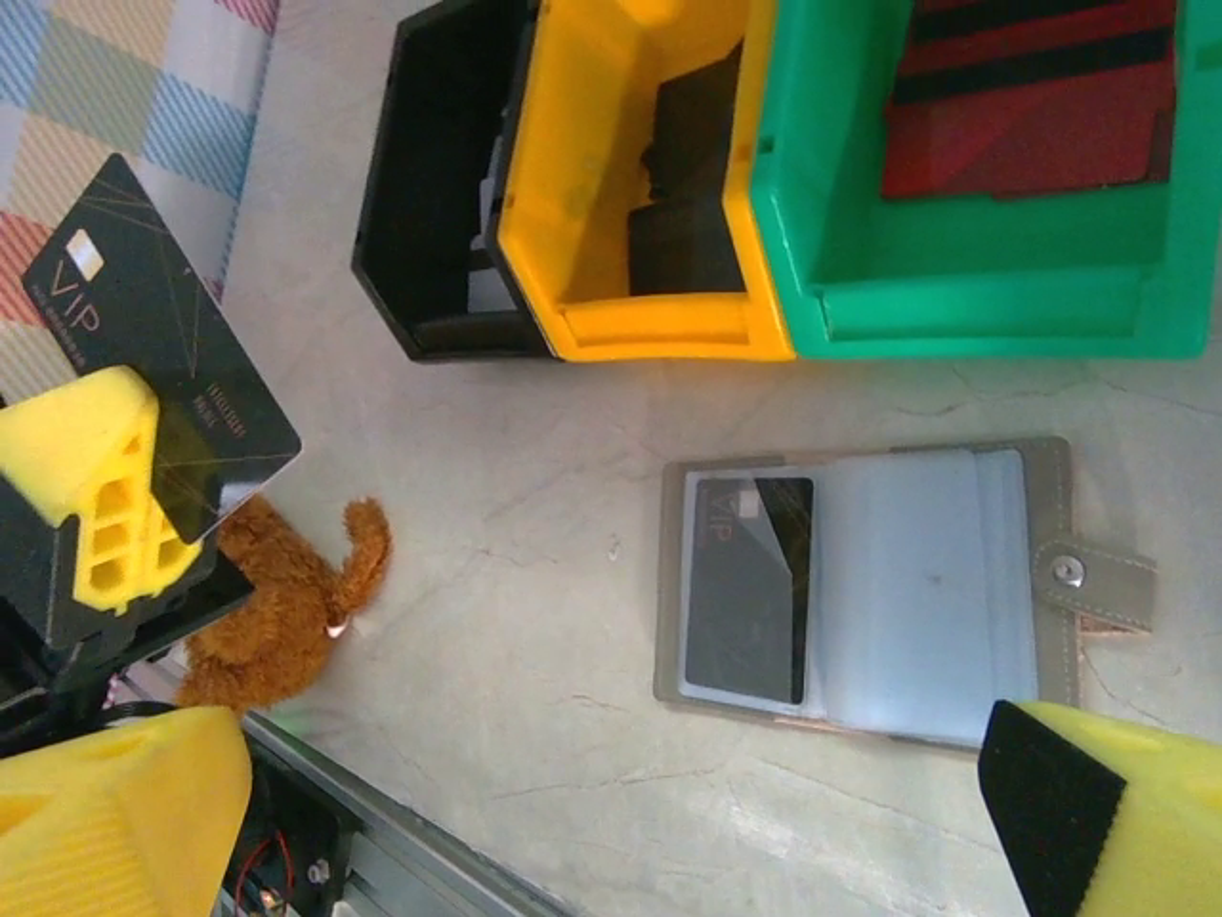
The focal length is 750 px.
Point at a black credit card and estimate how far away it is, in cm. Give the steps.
Pixel: (163, 363)
Opposite edges: (67, 214), (239, 484)
Apparent size = √((239 − 67)² + (484 − 214)²) = 320 px
True size ≈ 8.1 cm
Distance = focal length × true size ÷ apparent size = 750 × 8.1 ÷ 320 = 19.0 cm
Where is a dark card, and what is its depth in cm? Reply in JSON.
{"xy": [749, 589], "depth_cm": 29.8}
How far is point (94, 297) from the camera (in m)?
0.189
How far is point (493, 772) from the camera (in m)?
0.383
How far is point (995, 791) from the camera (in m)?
0.091
